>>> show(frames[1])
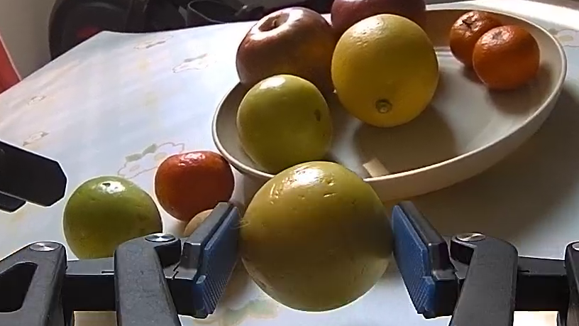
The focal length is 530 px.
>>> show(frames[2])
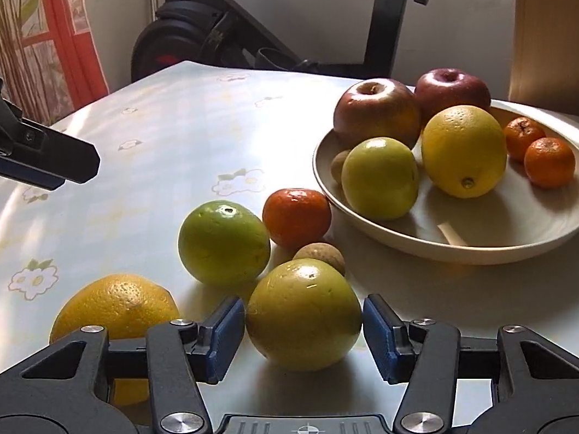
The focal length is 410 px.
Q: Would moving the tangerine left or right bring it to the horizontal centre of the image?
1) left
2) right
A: 1
